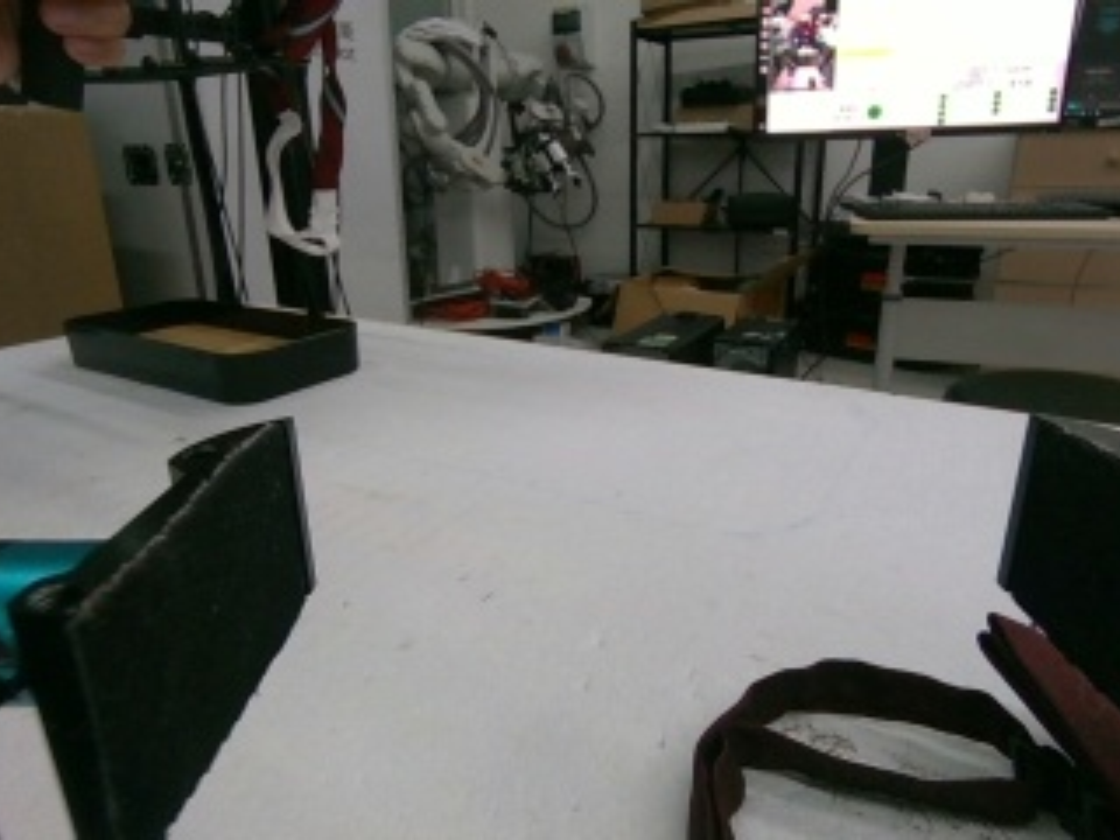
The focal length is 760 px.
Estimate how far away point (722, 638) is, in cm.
22.1
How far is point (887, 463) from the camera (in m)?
0.34
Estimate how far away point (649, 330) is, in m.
1.83
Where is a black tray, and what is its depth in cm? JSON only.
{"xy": [232, 355], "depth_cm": 41.8}
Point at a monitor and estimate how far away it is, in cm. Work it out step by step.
Pixel: (876, 64)
Endpoints: (757, 68), (1065, 68)
Apparent size = 1065 - 757 = 308 px
Physical size: about 58.9 cm
Distance = focal length * physical size / apparent size = 760 * 58.9 / 308 = 145.3 cm
